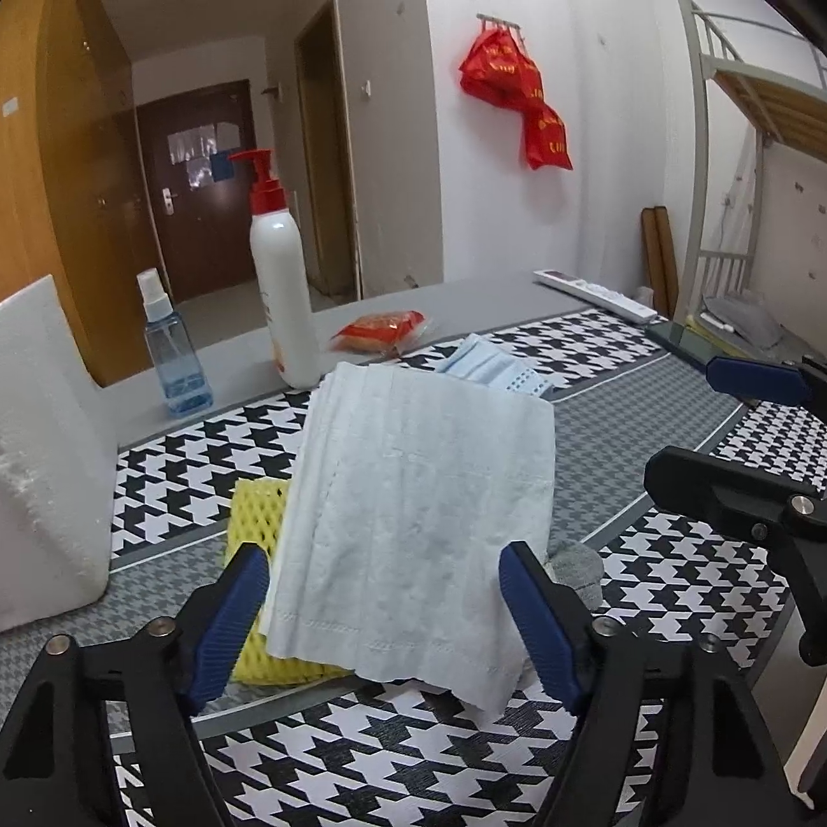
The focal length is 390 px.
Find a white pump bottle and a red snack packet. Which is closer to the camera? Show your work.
White pump bottle: pixel (284, 300), depth ≈ 27.2 cm
Red snack packet: pixel (383, 328), depth ≈ 35.3 cm
Depths: 27.2 < 35.3
Closer: white pump bottle
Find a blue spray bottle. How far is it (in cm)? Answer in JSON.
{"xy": [173, 357], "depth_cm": 28.4}
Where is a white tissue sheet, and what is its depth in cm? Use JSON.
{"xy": [418, 510], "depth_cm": 13.6}
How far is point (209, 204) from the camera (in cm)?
279.0
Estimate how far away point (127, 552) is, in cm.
20.1
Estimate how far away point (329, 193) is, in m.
2.277
